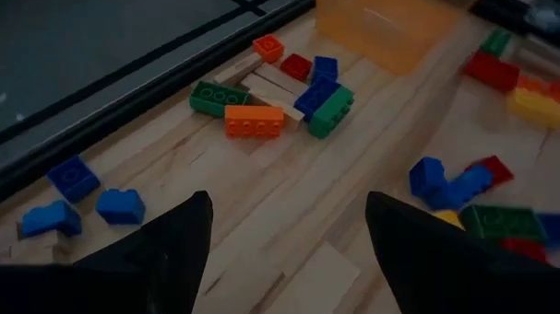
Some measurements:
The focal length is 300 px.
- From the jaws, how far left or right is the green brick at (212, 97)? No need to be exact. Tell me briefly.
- Around 8cm to the left.
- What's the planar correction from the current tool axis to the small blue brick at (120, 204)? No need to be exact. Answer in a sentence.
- It's 14cm to the left and 7cm down.
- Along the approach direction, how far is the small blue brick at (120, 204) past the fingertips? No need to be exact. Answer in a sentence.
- It's 13cm.
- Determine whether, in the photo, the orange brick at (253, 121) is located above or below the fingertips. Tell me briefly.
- In the photo, the orange brick at (253, 121) is above the fingertips.
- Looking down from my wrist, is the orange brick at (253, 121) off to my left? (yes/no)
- yes
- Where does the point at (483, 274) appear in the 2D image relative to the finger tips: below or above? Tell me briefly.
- In the 2D image, the point at (483, 274) is below the finger tips.
